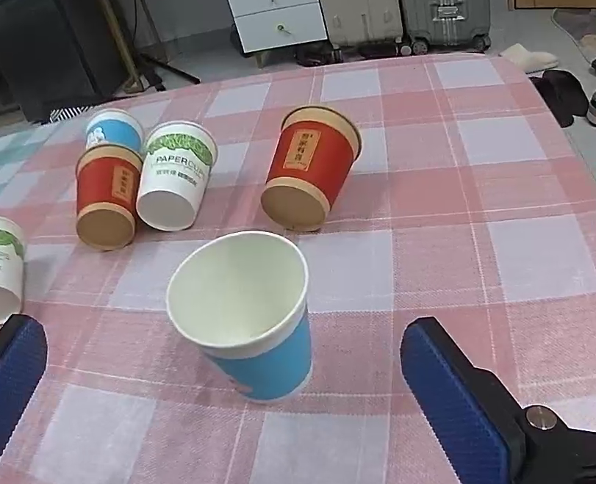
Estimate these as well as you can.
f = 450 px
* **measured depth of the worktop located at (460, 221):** 13 inches
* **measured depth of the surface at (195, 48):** 84 inches
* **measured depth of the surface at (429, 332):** 4 inches
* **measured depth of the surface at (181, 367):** 11 inches
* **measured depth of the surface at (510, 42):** 62 inches
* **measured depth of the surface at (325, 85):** 22 inches
